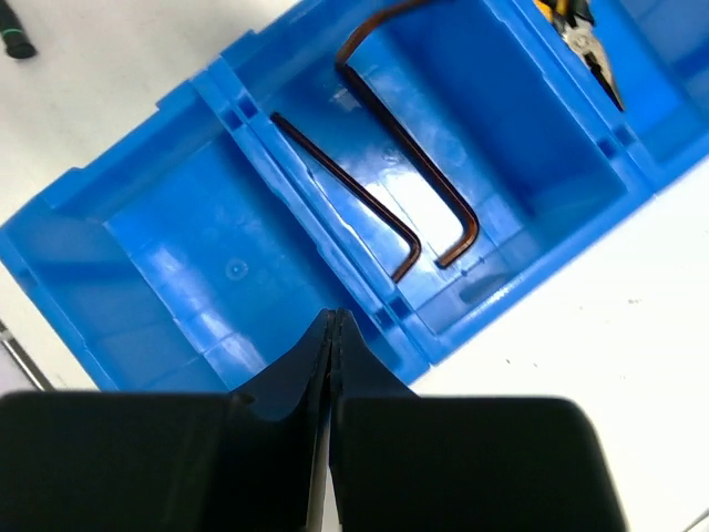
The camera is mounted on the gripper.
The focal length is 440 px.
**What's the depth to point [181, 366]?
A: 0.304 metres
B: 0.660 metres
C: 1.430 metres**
A

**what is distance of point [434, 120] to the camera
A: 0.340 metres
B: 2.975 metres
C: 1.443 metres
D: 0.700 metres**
A

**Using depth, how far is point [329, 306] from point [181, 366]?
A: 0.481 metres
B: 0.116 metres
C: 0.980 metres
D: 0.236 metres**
B

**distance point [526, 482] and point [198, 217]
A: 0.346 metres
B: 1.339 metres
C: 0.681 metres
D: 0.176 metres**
A

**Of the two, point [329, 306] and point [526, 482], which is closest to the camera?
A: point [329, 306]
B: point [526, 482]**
B

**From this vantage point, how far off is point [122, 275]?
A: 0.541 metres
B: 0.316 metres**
B

